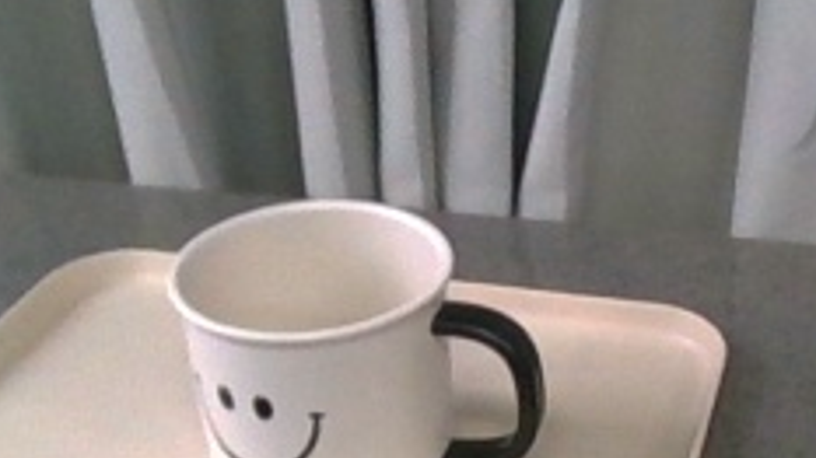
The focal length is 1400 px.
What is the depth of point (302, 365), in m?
0.437
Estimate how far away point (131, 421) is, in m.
0.550
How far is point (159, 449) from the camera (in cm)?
53.3
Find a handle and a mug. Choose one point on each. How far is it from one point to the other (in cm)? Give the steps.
Handle: pixel (499, 333), depth ≈ 46.3 cm
Mug: pixel (309, 302), depth ≈ 50.5 cm
Offset in the image plane ≈ 7.2 cm
Depth offset = 50.5 - 46.3 = 4.2 cm
Straight-line distance = √(offset in the image plane² + depth offset²) = √(7.2² + 4.2²) = 8.3 cm
